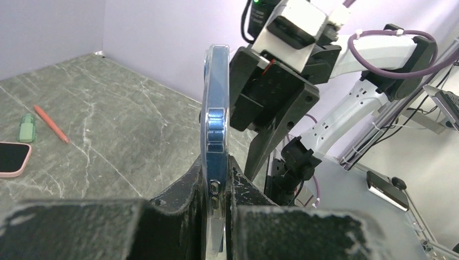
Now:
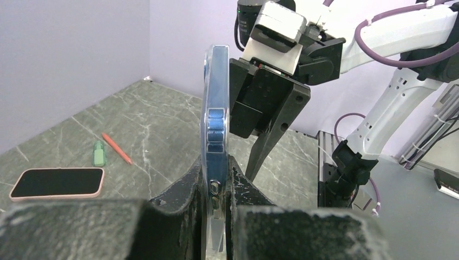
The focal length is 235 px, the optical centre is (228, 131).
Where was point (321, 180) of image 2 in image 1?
[269, 174]
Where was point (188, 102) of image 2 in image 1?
[143, 84]
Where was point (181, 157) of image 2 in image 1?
[127, 140]
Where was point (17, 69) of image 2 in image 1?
out of view
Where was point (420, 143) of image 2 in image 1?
[358, 147]
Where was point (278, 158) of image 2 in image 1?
[230, 150]
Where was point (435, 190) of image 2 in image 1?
[366, 190]
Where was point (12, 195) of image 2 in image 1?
out of view
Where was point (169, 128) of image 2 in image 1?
[117, 109]
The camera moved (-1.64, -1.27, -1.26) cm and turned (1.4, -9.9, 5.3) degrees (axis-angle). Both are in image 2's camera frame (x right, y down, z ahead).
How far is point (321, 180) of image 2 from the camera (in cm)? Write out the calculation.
Same point in image 1: (269, 174)
Lens distortion: small
Corrected for the turn = (269, 174) rotated by (-1.4, 9.9, -5.3) degrees = (317, 176)
Shift in x = 317 - 321 = -4 px, too small to triangulate
Depth by eye ≈ 64.2 cm
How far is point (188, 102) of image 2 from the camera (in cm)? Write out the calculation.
Same point in image 1: (143, 84)
Lens distortion: small
Corrected for the turn = (143, 84) rotated by (-1.4, 9.9, -5.3) degrees = (183, 98)
Shift in x = 183 - 188 = -5 px, too small to triangulate
Depth by eye ≈ 84.1 cm
